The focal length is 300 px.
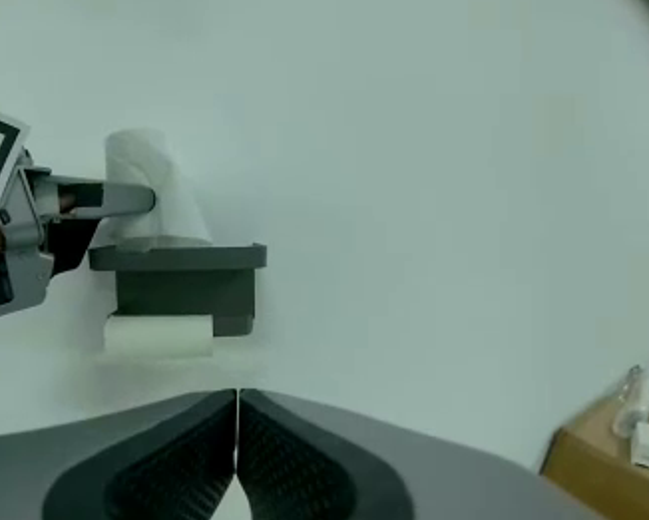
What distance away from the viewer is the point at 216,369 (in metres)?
0.342

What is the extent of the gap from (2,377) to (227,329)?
0.336 metres

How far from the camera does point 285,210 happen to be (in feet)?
1.185

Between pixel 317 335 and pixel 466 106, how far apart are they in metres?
0.425

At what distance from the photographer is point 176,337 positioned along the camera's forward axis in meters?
0.238

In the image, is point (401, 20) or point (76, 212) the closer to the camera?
point (76, 212)

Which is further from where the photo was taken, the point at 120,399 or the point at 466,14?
the point at 466,14

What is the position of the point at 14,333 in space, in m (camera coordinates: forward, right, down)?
(0.246, -0.379, 0.101)

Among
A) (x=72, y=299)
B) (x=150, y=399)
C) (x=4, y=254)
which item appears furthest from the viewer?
(x=150, y=399)

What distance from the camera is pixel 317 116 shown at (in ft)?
1.211

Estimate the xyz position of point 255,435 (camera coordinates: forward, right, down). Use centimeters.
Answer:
(9.2, -2.1, 6.0)

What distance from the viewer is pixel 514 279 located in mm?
509

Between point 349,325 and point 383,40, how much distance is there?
0.414 m

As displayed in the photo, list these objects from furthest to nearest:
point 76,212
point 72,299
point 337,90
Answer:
point 337,90 → point 72,299 → point 76,212

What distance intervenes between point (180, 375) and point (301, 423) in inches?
12.26

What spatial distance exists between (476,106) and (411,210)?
23.1 centimetres

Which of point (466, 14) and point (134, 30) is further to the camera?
point (466, 14)

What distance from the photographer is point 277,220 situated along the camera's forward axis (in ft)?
1.177

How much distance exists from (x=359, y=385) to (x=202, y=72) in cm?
46.4

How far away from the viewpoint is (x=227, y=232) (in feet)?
1.113

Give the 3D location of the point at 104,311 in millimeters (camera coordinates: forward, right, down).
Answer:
(291, -256, 65)

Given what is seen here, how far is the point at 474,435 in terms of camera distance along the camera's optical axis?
0.508 metres

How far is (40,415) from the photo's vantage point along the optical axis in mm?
261
